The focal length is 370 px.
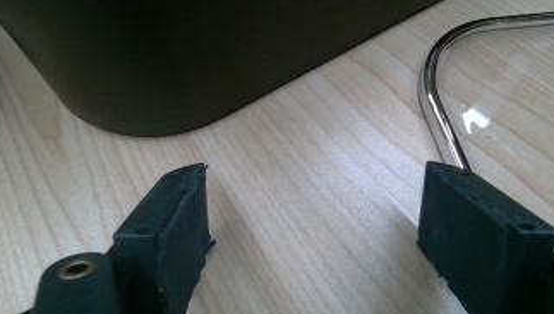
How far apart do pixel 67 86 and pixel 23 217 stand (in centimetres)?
4.1

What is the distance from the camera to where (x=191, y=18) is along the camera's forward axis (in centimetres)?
9.1

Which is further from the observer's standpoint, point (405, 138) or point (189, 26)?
point (405, 138)

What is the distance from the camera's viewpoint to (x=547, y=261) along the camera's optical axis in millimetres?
60

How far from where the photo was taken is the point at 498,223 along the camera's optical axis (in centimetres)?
6.3

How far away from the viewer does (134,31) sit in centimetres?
8.7

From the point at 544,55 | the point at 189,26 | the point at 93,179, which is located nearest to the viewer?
the point at 189,26

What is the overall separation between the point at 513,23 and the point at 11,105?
194 mm

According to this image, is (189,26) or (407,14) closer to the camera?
(189,26)

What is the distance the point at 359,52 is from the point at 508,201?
9.0 centimetres

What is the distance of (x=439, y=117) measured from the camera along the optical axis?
125 millimetres

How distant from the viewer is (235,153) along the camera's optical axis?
0.12 m

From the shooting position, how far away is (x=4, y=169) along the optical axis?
0.12 m

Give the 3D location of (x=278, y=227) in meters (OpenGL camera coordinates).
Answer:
(0.001, -0.020, -0.107)

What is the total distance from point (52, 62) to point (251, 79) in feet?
0.18

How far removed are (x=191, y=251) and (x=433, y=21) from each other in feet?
0.44

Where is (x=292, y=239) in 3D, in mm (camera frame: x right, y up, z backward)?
(4, -23, -105)

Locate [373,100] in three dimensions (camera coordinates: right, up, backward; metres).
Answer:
(0.034, 0.020, -0.131)

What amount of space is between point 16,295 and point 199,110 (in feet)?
0.23

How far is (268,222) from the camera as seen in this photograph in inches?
4.24

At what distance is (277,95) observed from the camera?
0.436ft

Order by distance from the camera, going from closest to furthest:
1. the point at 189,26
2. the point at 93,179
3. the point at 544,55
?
the point at 189,26 < the point at 93,179 < the point at 544,55

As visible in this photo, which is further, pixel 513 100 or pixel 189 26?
pixel 513 100
